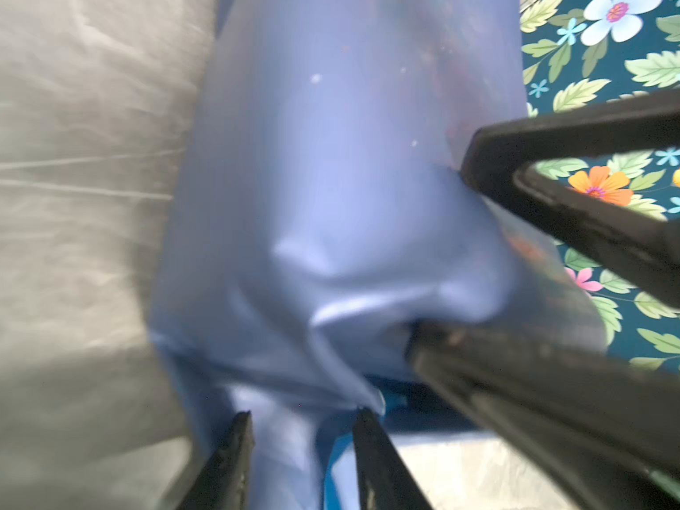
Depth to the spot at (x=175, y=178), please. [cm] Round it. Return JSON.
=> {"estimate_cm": 10}
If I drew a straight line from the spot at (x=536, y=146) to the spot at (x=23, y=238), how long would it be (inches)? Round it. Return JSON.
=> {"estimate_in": 5}
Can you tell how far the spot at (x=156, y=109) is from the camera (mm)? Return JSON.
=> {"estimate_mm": 105}
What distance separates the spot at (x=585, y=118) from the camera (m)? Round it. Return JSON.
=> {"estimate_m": 0.07}
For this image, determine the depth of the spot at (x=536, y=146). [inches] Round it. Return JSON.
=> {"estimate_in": 3}
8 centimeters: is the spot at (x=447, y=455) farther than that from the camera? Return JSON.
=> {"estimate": true}
